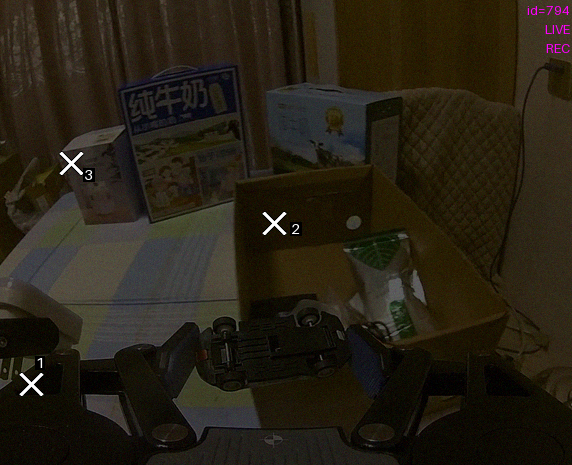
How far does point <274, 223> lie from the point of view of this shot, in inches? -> 21.1 inches.
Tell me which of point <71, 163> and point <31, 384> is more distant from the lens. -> Point <71, 163>.
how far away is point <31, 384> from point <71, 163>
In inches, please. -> 27.1 inches.
